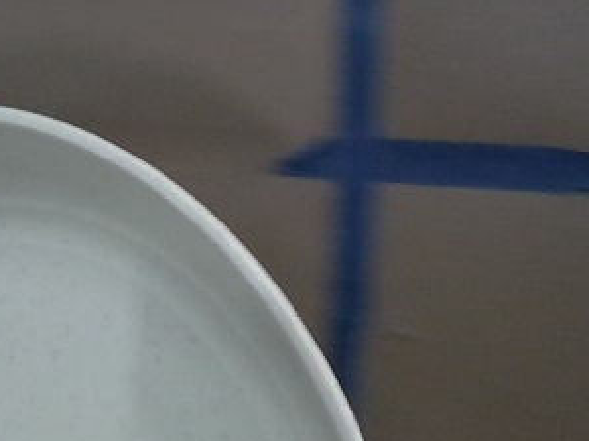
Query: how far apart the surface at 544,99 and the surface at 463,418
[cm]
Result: 7.2 cm or so.
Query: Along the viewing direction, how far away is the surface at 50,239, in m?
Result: Its depth is about 0.209 m.
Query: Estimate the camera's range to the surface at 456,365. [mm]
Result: Roughly 200 mm from the viewpoint.
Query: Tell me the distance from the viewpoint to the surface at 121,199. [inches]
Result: Roughly 7.8 in.
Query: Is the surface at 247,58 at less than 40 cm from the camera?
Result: Yes
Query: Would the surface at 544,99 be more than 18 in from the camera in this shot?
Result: No
